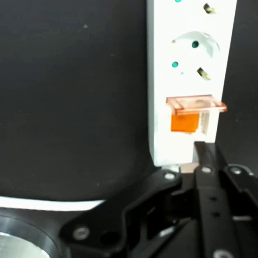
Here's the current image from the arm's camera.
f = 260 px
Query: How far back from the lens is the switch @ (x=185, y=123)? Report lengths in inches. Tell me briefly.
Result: The switch @ (x=185, y=123) appears at a camera distance of 7.2 in.
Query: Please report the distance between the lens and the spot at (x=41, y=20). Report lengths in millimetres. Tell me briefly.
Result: The camera is separated from the spot at (x=41, y=20) by 185 mm.
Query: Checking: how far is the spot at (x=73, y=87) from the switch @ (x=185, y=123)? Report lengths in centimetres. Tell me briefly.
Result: The real-world distance between the spot at (x=73, y=87) and the switch @ (x=185, y=123) is approximately 9.1 cm.
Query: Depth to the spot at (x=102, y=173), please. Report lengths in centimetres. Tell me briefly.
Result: The spot at (x=102, y=173) appears at a camera distance of 25.9 cm.
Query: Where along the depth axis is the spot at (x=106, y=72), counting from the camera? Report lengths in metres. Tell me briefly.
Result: The estimated depth of the spot at (x=106, y=72) from the camera is 0.206 m.
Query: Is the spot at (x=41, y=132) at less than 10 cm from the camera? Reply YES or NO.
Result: NO
